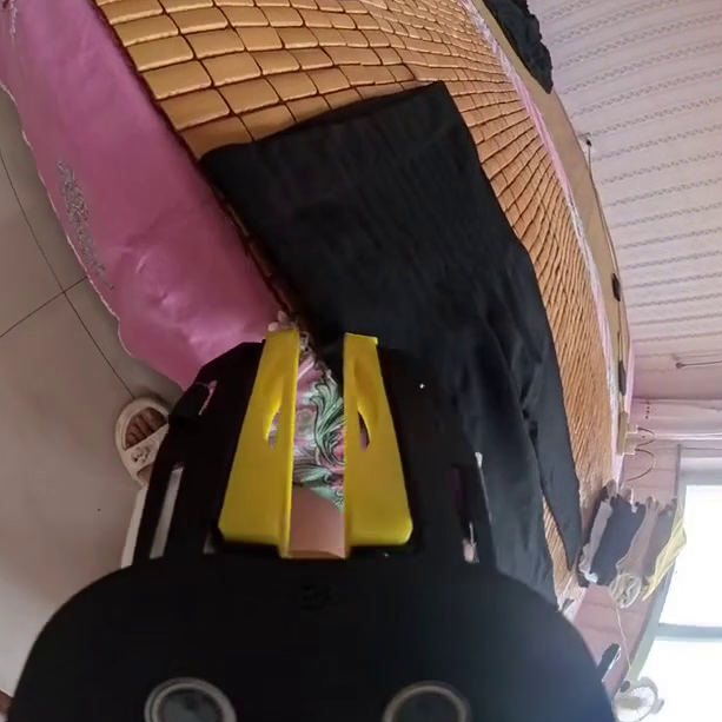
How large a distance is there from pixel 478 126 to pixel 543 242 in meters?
0.260

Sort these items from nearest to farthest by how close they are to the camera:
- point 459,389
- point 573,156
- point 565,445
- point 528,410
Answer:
point 459,389
point 528,410
point 565,445
point 573,156

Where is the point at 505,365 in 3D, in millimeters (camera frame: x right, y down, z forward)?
(154, 7, 339)

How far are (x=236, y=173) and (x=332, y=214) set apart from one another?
0.074 metres

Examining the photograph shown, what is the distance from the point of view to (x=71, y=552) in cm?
48.6

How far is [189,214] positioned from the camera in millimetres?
169

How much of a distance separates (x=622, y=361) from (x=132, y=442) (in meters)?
2.037

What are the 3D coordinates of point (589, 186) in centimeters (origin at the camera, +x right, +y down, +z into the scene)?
(123.1, -87.0, 137.0)

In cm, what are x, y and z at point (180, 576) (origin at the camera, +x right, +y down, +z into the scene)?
(-3.1, 3.9, 4.7)

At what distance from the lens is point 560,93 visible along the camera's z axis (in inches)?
54.24

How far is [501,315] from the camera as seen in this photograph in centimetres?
35.9

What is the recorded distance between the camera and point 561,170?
87.7cm

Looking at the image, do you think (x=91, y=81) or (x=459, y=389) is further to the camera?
(x=459, y=389)

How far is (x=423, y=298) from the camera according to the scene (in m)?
0.278

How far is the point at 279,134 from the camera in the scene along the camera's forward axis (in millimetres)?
192

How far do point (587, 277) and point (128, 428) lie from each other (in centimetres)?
133.5

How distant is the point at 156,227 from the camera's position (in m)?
0.170

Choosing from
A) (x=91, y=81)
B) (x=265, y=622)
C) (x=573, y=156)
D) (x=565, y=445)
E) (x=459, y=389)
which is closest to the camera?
(x=265, y=622)

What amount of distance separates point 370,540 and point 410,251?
0.815ft

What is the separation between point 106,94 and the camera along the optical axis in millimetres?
127

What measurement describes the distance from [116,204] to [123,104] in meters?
0.068

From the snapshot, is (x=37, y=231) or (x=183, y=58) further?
(x=37, y=231)

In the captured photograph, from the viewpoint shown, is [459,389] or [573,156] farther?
[573,156]
